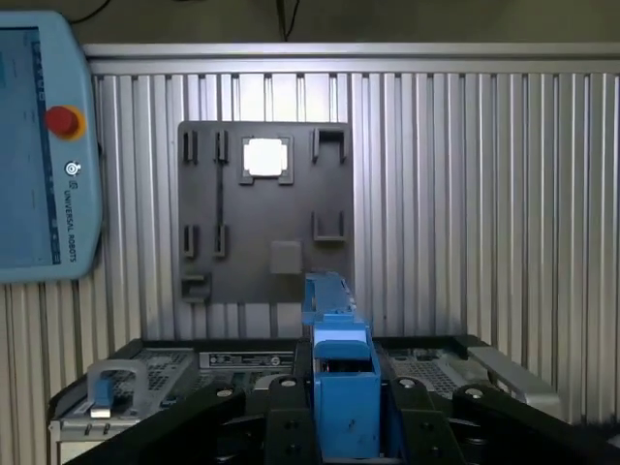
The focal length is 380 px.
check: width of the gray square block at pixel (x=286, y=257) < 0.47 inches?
no
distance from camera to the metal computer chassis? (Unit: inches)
around 16.0 inches
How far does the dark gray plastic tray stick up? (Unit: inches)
around 5.4 inches
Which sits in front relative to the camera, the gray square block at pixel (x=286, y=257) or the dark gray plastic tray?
the gray square block
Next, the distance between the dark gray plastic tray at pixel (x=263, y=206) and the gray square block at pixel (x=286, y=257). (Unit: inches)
around 5.7 inches
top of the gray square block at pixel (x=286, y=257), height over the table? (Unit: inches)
around 5.5 inches
